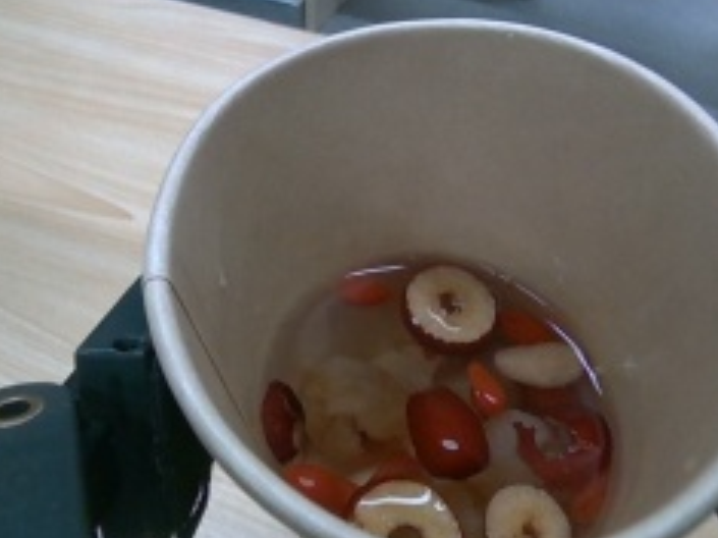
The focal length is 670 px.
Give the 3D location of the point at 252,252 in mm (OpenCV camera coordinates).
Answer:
(-16, -3, 102)

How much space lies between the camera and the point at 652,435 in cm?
9.0

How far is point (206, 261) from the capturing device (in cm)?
8.8

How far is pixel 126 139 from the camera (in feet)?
1.069

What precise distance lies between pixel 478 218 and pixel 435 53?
0.041 meters

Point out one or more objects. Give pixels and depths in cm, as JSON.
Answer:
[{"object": "paper cup", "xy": [462, 151], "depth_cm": 11.7}]

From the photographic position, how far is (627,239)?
0.326ft

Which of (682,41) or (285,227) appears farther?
(682,41)

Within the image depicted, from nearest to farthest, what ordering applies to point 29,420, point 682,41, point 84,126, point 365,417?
point 29,420, point 365,417, point 84,126, point 682,41

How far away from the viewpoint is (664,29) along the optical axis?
5.716ft

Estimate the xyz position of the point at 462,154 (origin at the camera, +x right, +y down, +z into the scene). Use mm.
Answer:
(19, -21, 117)

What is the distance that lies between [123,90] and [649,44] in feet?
5.462

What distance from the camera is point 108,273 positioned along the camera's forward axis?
0.266 meters

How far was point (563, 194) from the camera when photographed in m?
0.112

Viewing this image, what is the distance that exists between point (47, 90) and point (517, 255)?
12.12 inches

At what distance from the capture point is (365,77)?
100mm

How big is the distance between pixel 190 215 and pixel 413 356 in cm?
5.5

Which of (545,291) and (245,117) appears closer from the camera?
(245,117)
